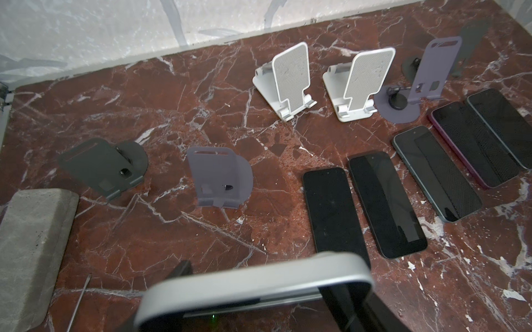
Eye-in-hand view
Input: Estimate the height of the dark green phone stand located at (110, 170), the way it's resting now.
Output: About 7.9 cm.
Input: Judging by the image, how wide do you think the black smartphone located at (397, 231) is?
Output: About 7.3 cm.
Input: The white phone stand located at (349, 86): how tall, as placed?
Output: About 9.7 cm.
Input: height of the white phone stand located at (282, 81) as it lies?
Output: About 9.3 cm.
